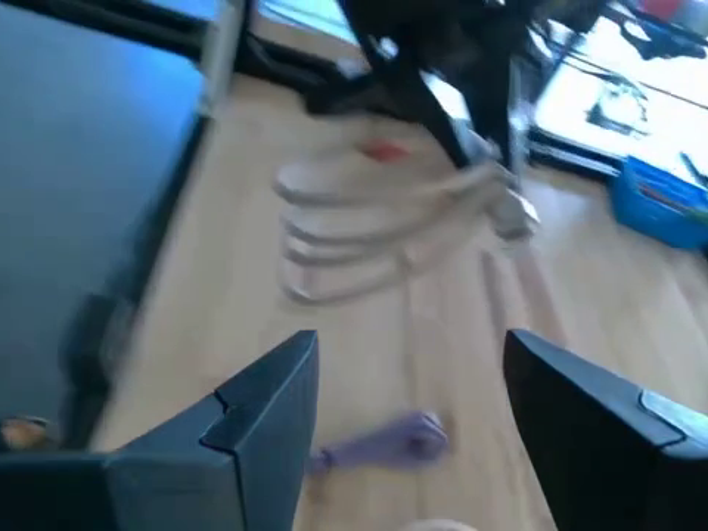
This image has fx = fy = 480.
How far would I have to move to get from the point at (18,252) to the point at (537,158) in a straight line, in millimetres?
655
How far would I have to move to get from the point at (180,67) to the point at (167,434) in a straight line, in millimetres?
628
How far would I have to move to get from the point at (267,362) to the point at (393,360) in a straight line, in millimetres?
341
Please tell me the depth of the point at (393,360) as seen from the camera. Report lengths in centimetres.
41.7
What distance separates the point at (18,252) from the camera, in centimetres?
38.0
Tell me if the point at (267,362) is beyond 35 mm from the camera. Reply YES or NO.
YES
